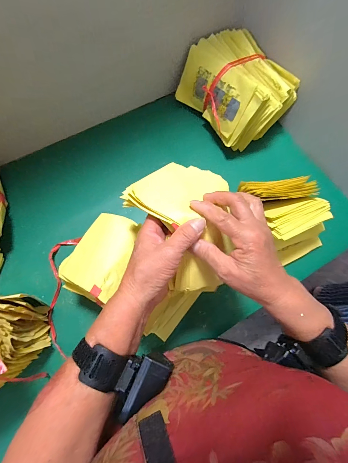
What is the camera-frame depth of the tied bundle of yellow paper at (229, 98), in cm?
60.8
